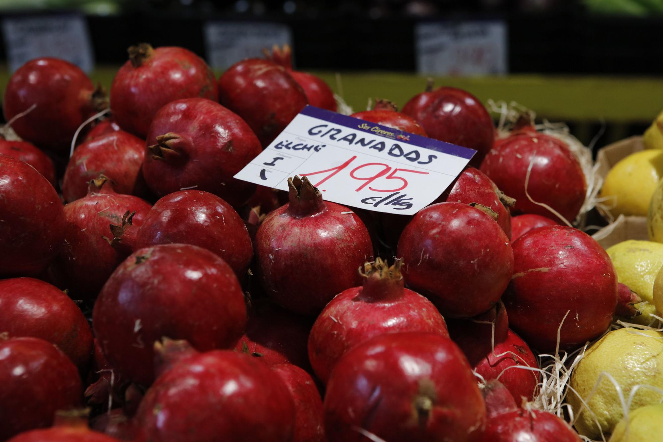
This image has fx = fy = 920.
### The ripe pomegranate at (403, 392) to the white price card at (358, 161), how far in mm? Reply in plain English.
About 260 millimeters, straight-line.

### Looking at the picture, what's the actual width of the pomegranate with blemish at (309, 249) in mm? Reply in plain English.
Around 87 millimeters, I'd say.

### How long is the ripe pomegranate at (403, 392) at its longest point in mm? Reply in plain English.
Best guess, 87 millimeters.

### What's the distance from my viewpoint to the ripe pomegranate at (403, 392) in mm? Reply in plain English.
Close to 512 millimeters.

### The white price card at (358, 161): how long in mm? Reply in plain English.
Looks like 156 millimeters.

